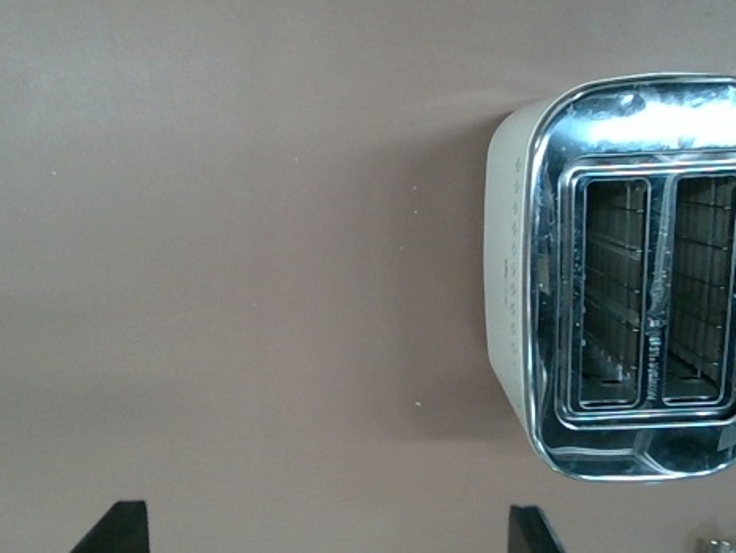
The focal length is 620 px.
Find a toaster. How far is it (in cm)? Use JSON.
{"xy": [640, 317], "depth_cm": 37.3}
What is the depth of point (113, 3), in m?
0.501
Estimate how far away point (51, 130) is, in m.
0.521
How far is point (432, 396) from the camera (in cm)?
56.6
